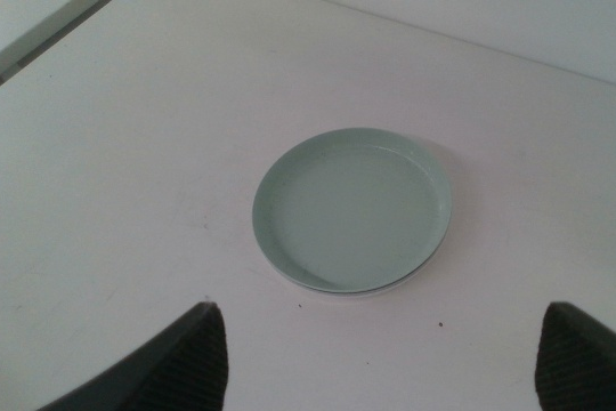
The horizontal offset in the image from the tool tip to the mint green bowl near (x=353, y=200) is 0.4 inches to the left.
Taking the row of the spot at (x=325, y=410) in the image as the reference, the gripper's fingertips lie above it.
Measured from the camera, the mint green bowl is 19.8 inches away.
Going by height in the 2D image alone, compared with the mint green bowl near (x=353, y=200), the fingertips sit lower.
